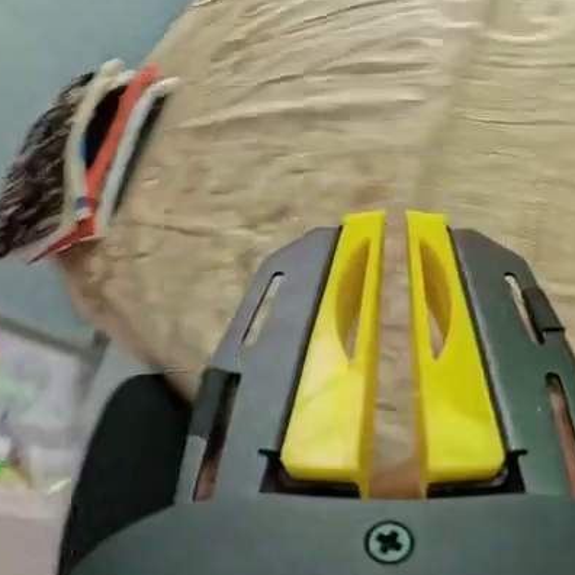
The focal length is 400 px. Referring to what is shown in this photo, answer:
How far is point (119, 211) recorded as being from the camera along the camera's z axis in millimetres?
769

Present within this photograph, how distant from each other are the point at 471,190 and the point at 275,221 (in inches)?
8.36

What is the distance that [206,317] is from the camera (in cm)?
44.5

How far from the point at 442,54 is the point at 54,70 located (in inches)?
70.38

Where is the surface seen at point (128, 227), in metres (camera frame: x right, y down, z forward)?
(-0.284, -0.098, 0.703)

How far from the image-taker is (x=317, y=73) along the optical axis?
49.0cm

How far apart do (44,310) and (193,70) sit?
148.2 cm

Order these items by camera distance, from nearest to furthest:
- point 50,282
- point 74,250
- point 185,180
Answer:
point 185,180 → point 74,250 → point 50,282

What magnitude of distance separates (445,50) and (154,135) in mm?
646

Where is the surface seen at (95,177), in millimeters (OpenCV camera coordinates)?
(-400, -206, 782)

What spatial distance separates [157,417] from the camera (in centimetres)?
46.5

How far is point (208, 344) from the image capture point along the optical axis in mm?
429

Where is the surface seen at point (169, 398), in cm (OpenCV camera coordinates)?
(-14.1, 12.9, 47.1)

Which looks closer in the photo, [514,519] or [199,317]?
[514,519]

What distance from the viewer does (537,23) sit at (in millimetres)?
280

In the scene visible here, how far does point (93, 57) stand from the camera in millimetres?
1583

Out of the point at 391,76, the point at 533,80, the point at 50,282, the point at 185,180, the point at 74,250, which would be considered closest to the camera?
the point at 533,80

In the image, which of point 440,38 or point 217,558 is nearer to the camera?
point 217,558

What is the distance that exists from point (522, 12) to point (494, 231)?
0.26 m

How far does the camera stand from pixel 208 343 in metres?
0.43

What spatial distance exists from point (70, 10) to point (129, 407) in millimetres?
1789

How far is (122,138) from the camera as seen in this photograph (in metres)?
0.83
